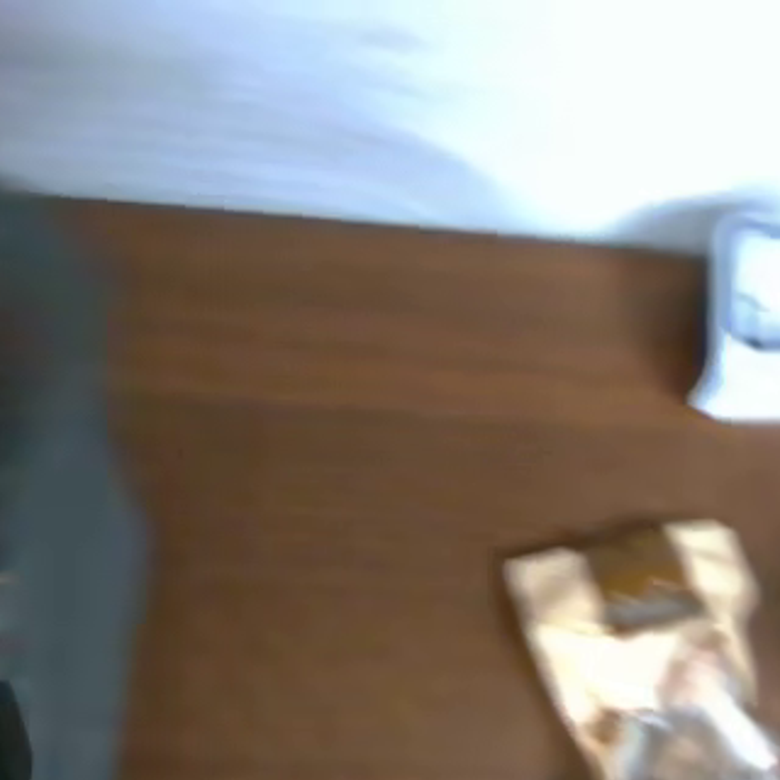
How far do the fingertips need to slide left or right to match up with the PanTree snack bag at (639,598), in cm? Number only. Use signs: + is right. +14.1
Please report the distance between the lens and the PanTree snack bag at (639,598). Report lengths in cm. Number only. 50.7
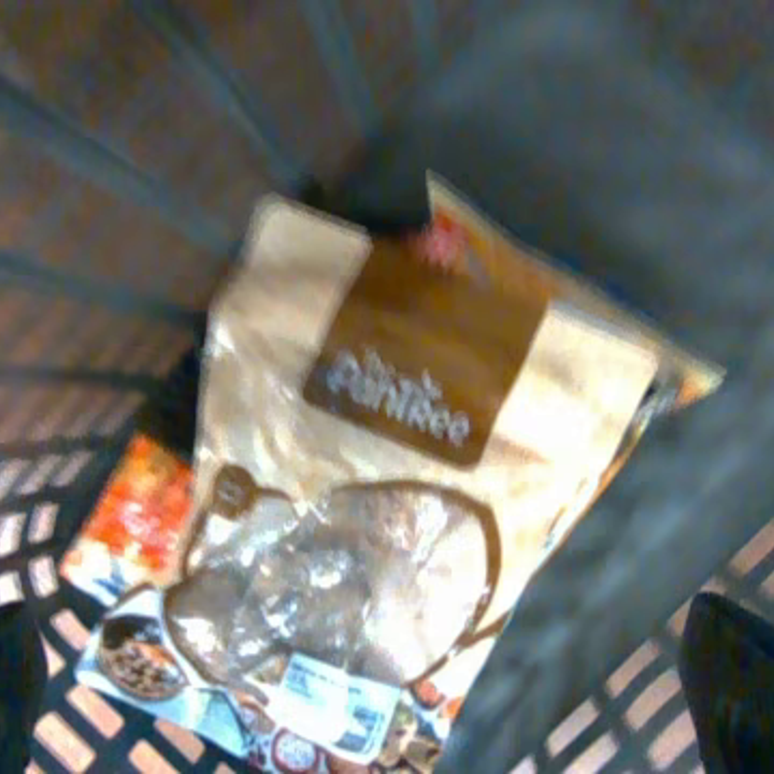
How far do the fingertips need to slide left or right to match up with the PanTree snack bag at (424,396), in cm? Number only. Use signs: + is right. +2.1
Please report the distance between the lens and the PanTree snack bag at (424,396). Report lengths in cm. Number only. 25.1
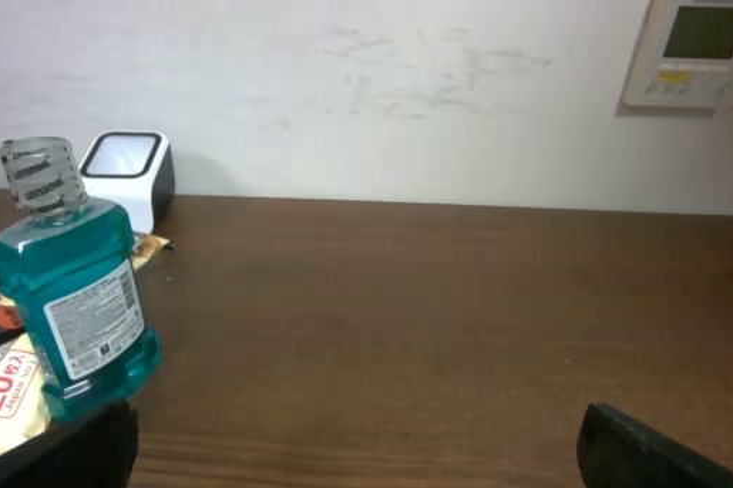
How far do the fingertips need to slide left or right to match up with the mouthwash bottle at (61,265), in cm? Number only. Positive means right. -16.0
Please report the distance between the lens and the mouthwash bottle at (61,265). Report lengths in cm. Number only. 24.8
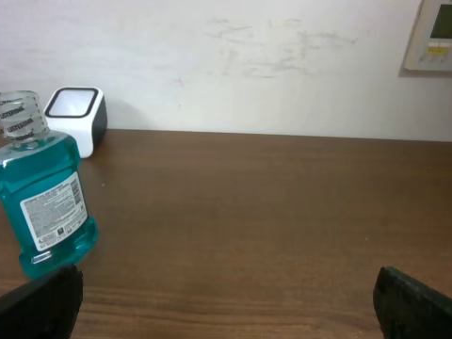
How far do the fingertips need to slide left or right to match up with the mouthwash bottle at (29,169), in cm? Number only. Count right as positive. -16.1
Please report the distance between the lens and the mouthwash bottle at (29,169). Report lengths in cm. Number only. 24.6
